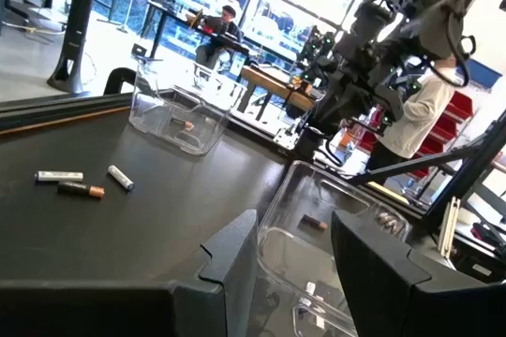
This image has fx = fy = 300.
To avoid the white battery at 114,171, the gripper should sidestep right.
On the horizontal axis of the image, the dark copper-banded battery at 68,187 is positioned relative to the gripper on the left.
